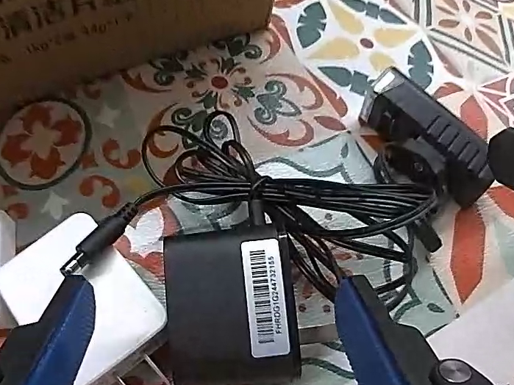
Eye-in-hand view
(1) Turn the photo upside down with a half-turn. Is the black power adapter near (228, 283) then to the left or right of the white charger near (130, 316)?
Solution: Left
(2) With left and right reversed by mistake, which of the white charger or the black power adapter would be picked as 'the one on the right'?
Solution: The white charger
